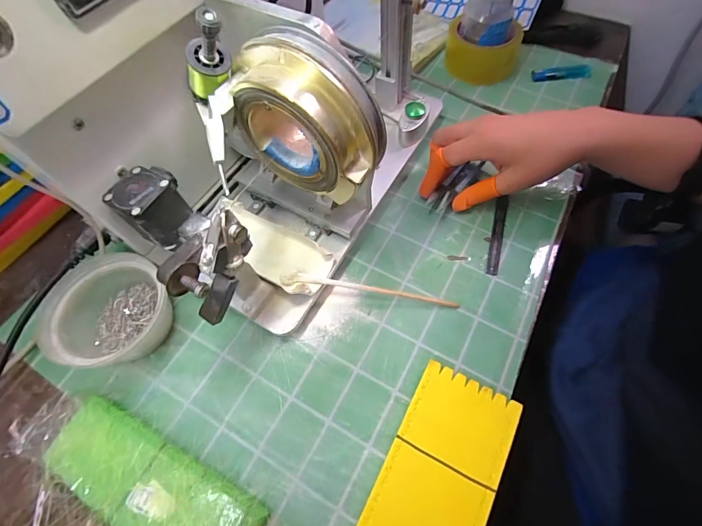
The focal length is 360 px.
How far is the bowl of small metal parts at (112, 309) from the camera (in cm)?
32.5
